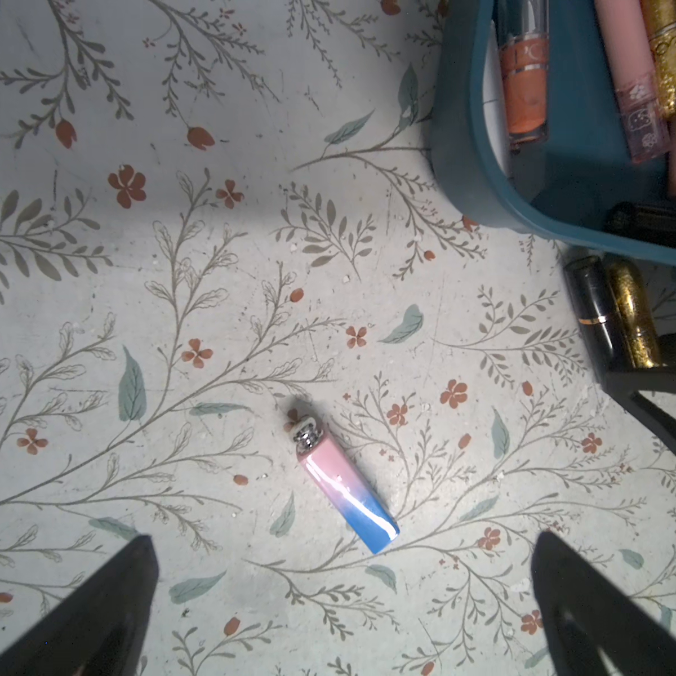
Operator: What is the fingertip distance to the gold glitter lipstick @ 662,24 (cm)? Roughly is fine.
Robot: 28 centimeters
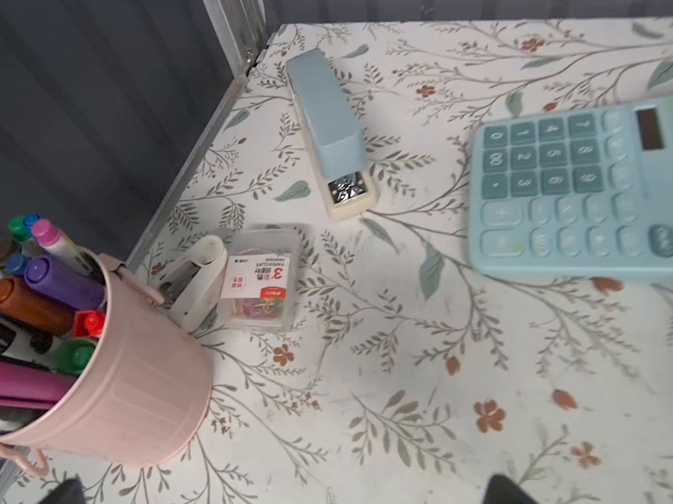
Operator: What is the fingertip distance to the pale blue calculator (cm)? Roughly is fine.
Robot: 27 centimeters
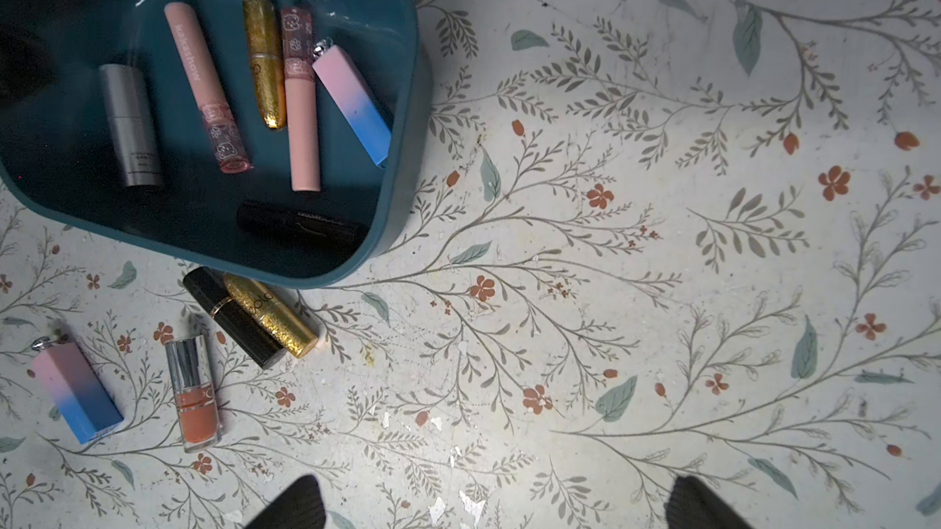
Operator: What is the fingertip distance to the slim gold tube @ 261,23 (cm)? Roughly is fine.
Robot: 28 centimeters
